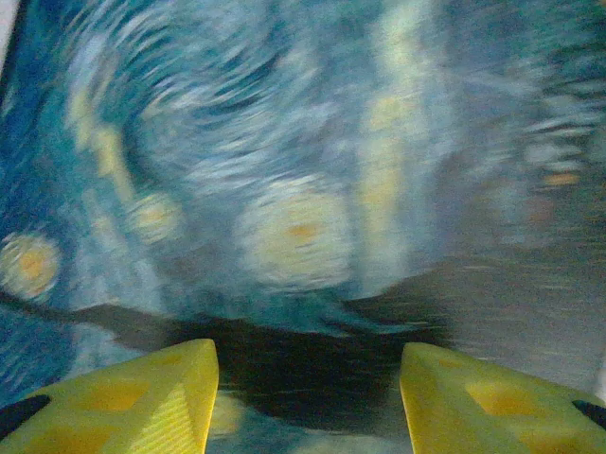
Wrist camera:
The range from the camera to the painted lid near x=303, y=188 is 4 inches.
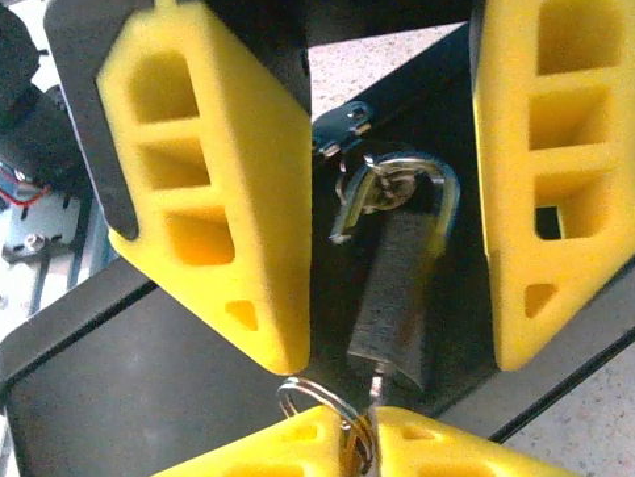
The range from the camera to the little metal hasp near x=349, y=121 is 6 inches.
